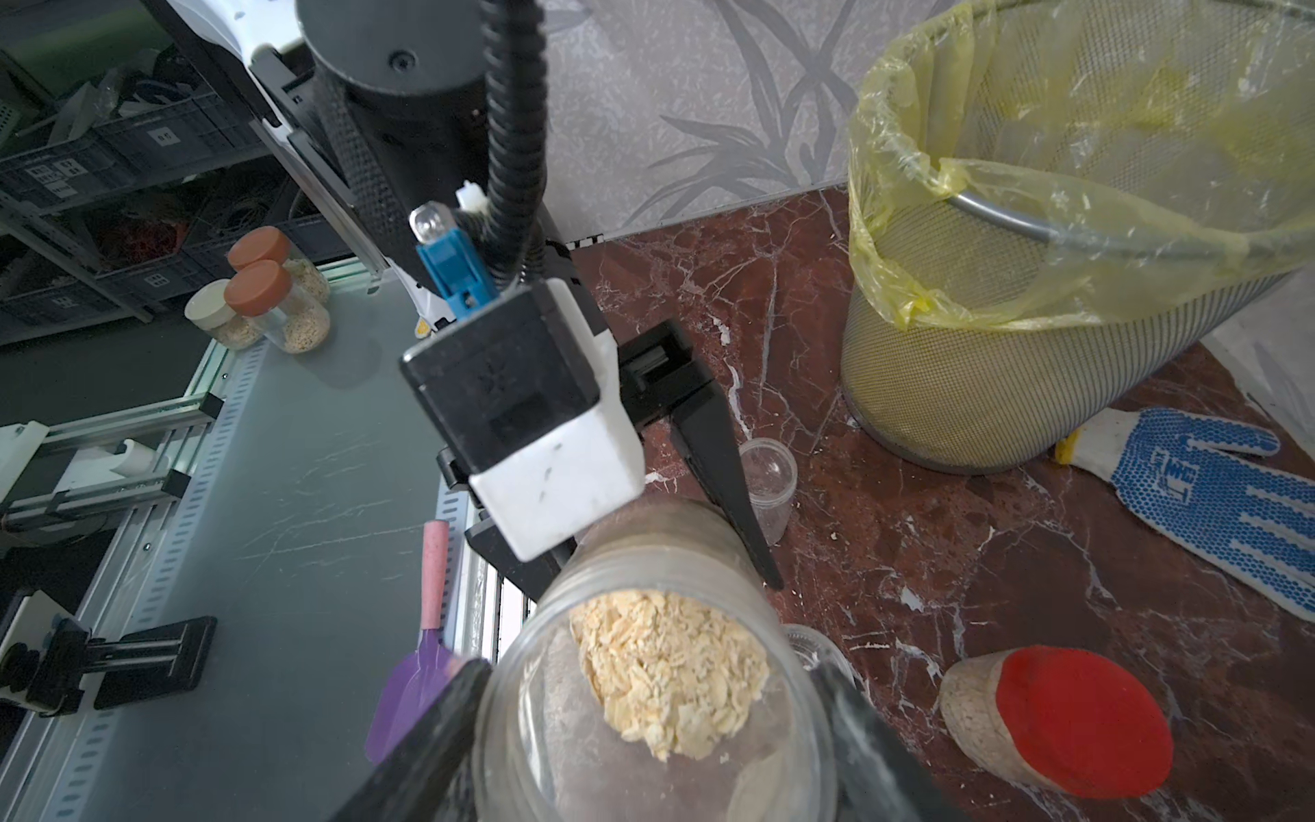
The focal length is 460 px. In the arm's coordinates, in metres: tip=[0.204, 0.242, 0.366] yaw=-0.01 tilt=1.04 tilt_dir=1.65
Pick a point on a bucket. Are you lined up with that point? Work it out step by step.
Bucket: pixel (995, 385)
Going straight down, the gripper lands at: (668, 692)
Offset right in the picture ≈ 0.231 m
Offset up in the picture ≈ 0.195 m
Picture right, in the arm's axes = (cos(yaw), sin(yaw)) = (cos(-0.01), sin(-0.01)) = (1.000, -0.010)
Picture up, in the arm's axes = (-sin(yaw), cos(yaw)) = (0.010, 1.000)
Move = offset right × picture right + offset up × picture up = 0.231 × (1.000, -0.010) + 0.195 × (0.010, 1.000) = (0.233, 0.193) m
New position = tip + move = (0.204, 0.242) + (0.233, 0.193) = (0.437, 0.435) m
Distance to move = √(0.233² + 0.193²) = 0.303 m
Lined up (within 0.02 m)? 0.303 ≥ 0.02, so no
